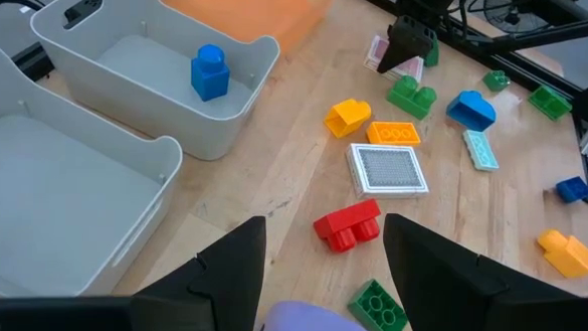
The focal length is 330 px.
distance from camera to the surface at <87, 120> in mm?
274 millimetres
Report the point-to-point distance between the surface at <198, 148> and the surface at <354, 211>. In mm, please.
167 millimetres
How far back from the lens is the surface at <559, 205> in mm?
478 millimetres
Tell me how far into the scene the surface at <198, 148> sits, measured from the camera. In mm, please.
320 millimetres
Depth of the surface at <309, 274> from the viewer in mm?
313 millimetres
Guess how far the surface at <450, 44> is from the lens. In mm, please.
627 millimetres
